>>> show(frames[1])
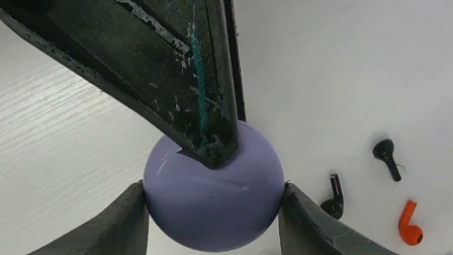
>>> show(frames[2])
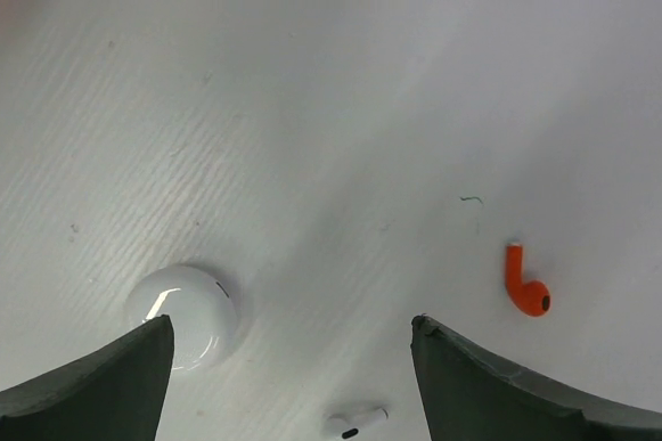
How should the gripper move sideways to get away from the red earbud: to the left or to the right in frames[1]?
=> left
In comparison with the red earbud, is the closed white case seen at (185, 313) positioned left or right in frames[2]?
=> left
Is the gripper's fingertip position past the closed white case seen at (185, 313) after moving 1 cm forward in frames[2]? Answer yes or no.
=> no
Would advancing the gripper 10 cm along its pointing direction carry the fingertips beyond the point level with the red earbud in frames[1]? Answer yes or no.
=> yes
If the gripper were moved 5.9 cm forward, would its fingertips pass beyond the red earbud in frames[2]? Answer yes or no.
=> yes
